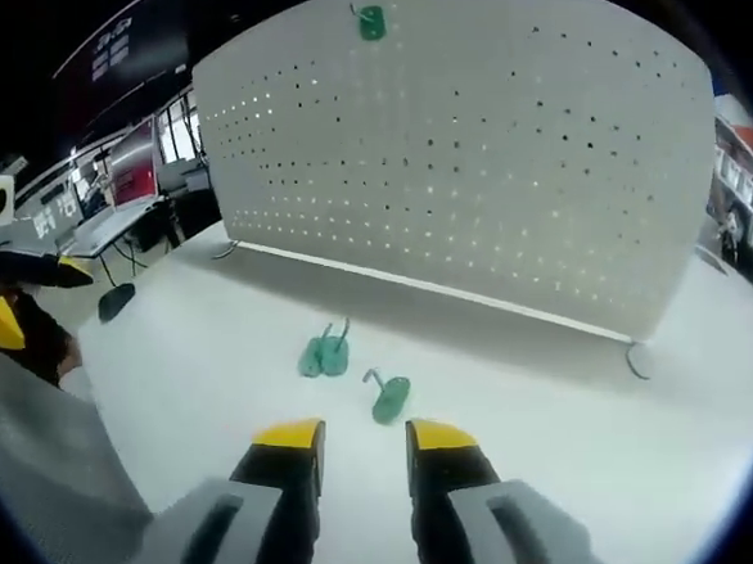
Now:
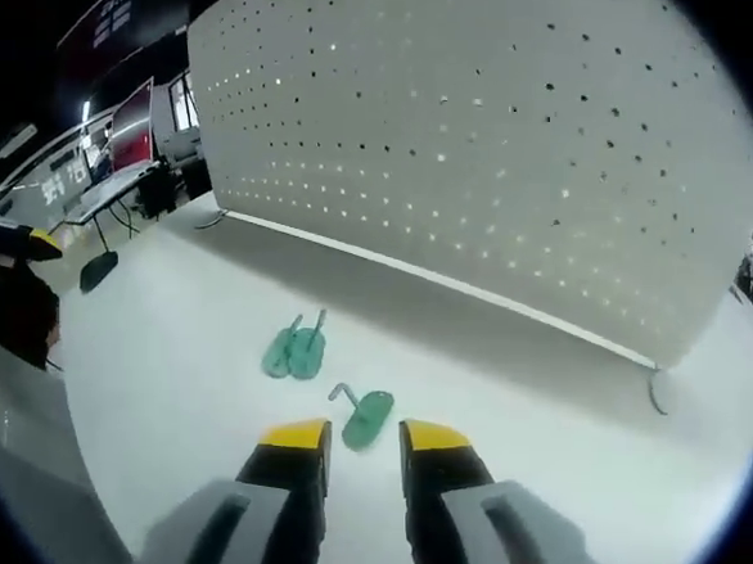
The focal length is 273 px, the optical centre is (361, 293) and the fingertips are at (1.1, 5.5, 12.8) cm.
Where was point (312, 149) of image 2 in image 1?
[318, 185]
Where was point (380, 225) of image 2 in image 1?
[383, 247]
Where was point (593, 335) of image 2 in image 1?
[573, 321]
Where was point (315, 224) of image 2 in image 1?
[323, 250]
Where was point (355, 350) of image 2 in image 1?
[376, 352]
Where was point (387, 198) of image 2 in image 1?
[388, 225]
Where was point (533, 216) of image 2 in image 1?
[509, 229]
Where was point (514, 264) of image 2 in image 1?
[497, 269]
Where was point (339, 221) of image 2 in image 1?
[346, 246]
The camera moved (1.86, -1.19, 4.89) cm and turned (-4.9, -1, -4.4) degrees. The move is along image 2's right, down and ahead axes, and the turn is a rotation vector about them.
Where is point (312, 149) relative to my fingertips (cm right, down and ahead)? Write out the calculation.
Match in image 1: (318, 185)
Lens distortion: too large to triangulate
Depth ≈ 25.4 cm
Right of the camera ≈ -5.1 cm
Down from the camera ≈ -15.2 cm
Offset = (right, down, depth) - fingertips = (-5.1, -15.2, 25.4) - (1.1, 5.5, 12.8) = (-6.2, -20.7, 12.6) cm
Between the fingers? no
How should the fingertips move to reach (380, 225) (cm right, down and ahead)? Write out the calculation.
Match in image 1: (383, 247)
Lens distortion: too large to triangulate
Depth ≈ 27.1 cm
Right of the camera ≈ 2.0 cm
Down from the camera ≈ -7.0 cm
Offset = (right, down, depth) - fingertips = (2.0, -7.0, 27.1) - (1.1, 5.5, 12.8) = (0.9, -12.5, 14.3) cm
Between the fingers? no
